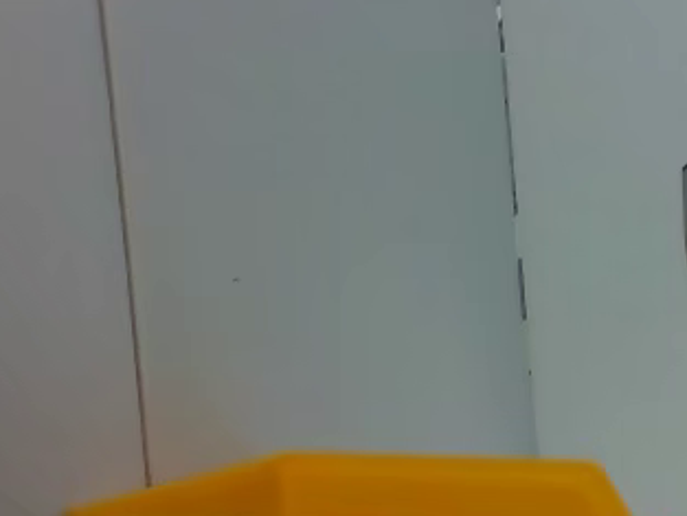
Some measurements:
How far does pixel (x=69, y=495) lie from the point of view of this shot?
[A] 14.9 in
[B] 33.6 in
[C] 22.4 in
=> [C]
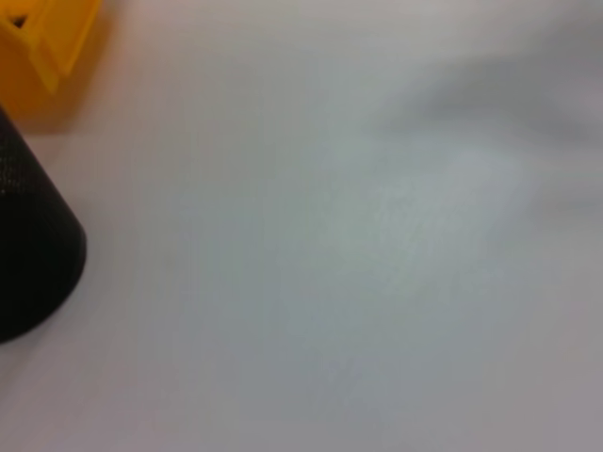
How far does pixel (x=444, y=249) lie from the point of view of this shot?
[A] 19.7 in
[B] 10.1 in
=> [B]
